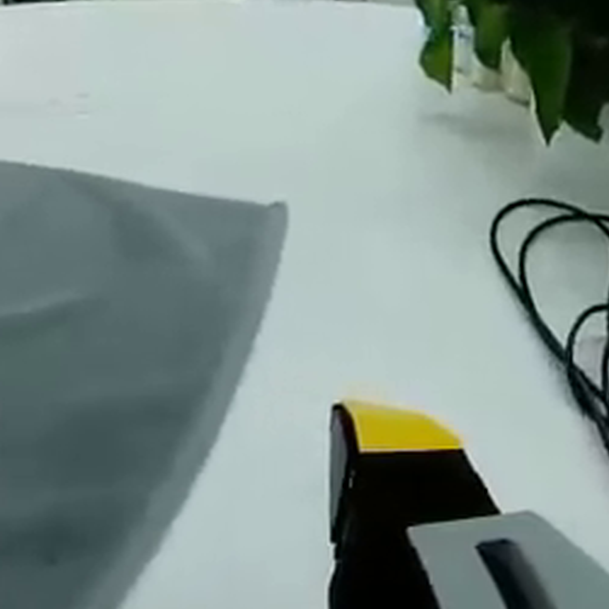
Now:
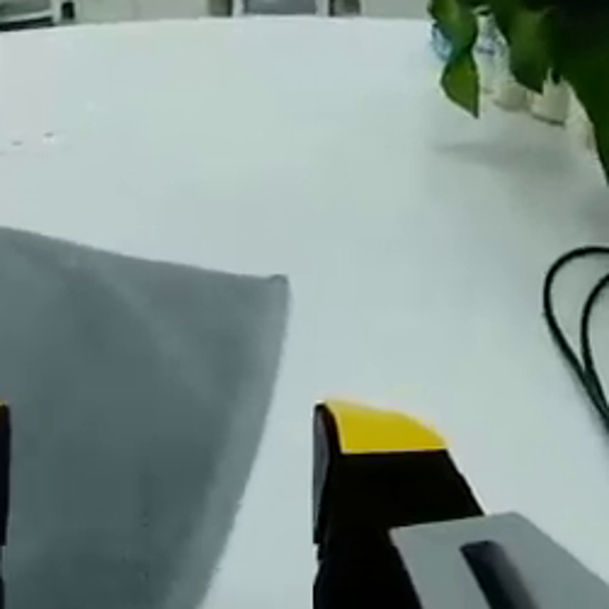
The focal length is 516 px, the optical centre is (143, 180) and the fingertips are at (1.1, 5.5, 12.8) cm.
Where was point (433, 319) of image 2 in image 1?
[400, 246]
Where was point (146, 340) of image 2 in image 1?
[175, 252]
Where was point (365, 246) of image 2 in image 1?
[350, 190]
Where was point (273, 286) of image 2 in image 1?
[274, 211]
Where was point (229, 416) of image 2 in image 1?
[238, 306]
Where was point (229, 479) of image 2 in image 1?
[233, 362]
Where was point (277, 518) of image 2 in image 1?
[272, 409]
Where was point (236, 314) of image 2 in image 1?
[246, 232]
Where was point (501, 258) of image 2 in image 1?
[465, 212]
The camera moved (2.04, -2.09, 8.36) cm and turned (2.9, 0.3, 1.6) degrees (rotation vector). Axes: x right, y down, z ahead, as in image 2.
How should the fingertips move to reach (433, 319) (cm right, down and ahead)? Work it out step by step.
Match in image 1: (400, 246)
Lens distortion: too large to triangulate
Estimated depth ≈ 23.2 cm
Right of the camera ≈ 15.2 cm
Down from the camera ≈ 7.2 cm
From the fingertips = (right, down, depth) − fingertips = (15.2, 7.2, 23.2) − (1.1, 5.5, 12.8) = (14.1, 1.7, 10.4) cm
Between the fingers? no
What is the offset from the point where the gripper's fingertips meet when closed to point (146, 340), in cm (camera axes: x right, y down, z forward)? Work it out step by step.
Match in image 1: (175, 252)
Lens distortion: too large to triangulate
Estimated depth ≈ 25.4 cm
Right of the camera ≈ 0.2 cm
Down from the camera ≈ 8.2 cm
From the fingertips = (right, down, depth) − fingertips = (0.2, 8.2, 25.4) − (1.1, 5.5, 12.8) = (-0.9, 2.7, 12.6) cm
Between the fingers? no
